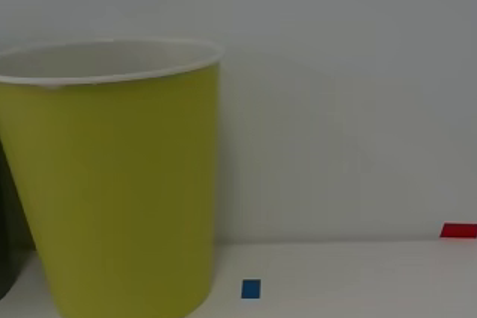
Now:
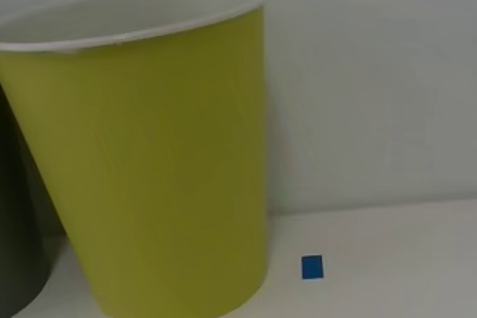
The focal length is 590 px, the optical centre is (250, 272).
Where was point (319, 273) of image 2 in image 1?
[257, 294]
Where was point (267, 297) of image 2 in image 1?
[208, 311]
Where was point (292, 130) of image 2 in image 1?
[243, 170]
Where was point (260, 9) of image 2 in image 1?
[217, 64]
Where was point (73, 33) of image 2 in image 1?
[56, 71]
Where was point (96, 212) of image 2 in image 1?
[62, 223]
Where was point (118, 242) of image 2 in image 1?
[80, 251]
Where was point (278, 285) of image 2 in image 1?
[219, 302]
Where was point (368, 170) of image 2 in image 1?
[308, 210]
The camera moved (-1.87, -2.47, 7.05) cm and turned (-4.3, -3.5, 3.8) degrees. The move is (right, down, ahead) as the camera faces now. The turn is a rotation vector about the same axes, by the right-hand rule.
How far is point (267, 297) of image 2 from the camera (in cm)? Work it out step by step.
Same point in image 1: (208, 311)
Lens distortion: small
Without the rotation = (208, 311) rotated by (4.3, 3.5, -3.8) degrees = (245, 268)
Shift in y = 268 − 297 = -29 px
Pixels from centre = 268 − 272 = -4 px
Depth = (focal length × move down − pixels from centre × move ahead) / shift = (590 × (-2.47) − (-4) × 7.05) / (-29) = (-1457.3 − (-28.2)) / (-29) = -1429.1 / (-29) = 49.3 cm
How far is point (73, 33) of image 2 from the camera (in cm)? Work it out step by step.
Same point in image 1: (56, 71)
Lens distortion: small
Without the rotation = (56, 71) rotated by (4.3, 3.5, -3.8) degrees = (76, 37)
Shift in y = 37 − 33 = 4 px, too small to triangulate
Depth by eye ≈ 48.7 cm
